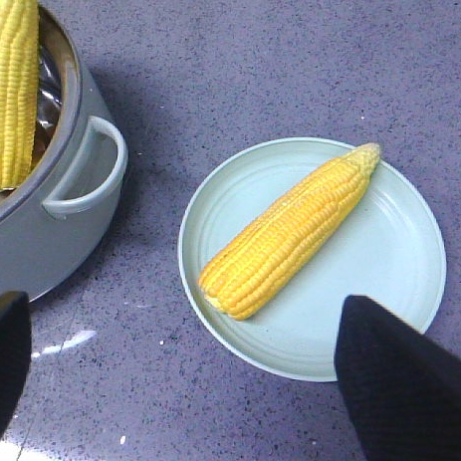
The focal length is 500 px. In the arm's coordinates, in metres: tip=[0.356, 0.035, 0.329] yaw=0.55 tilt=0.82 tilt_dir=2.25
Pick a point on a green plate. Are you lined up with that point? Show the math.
Green plate: pixel (383, 256)
Going straight down, the gripper lands at: (230, 407)
Offset right in the picture: about 0.122 m
Offset up in the picture: about 0.108 m
Picture right, in the arm's axes = (cos(yaw), sin(yaw)) = (cos(0.55), sin(0.55)) = (0.853, 0.523)
Picture up, in the arm's axes = (-sin(yaw), cos(yaw)) = (-0.523, 0.853)
Move = offset right * picture right + offset up * picture up = 0.122 * (0.853, 0.523) + 0.108 * (-0.523, 0.853) = (0.048, 0.156) m
New position = tip + move = (0.356, 0.035) + (0.048, 0.156) = (0.404, 0.191) m
Distance to move = sqrt(0.048^2 + 0.156^2) = 0.163 m
Lined up (within 0.02 m)? 0.163 >= 0.02, so no
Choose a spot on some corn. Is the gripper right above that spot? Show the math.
Corn: pixel (253, 267)
Going straight down, the gripper lands at: (230, 407)
Offset right in the picture: about 0.022 m
Offset up in the picture: about 0.089 m
Picture right, in the arm's axes = (cos(yaw), sin(yaw)) = (cos(0.55), sin(0.55)) = (0.853, 0.523)
Picture up, in the arm's axes = (-sin(yaw), cos(yaw)) = (-0.523, 0.853)
Move = offset right * picture right + offset up * picture up = 0.022 * (0.853, 0.523) + 0.089 * (-0.523, 0.853) = (-0.028, 0.087) m
New position = tip + move = (0.356, 0.035) + (-0.028, 0.087) = (0.328, 0.122) m
Distance to move = sqrt((-0.028)^2 + 0.087^2) = 0.091 m
Lined up (within 0.02 m)? 0.091 >= 0.02, so no
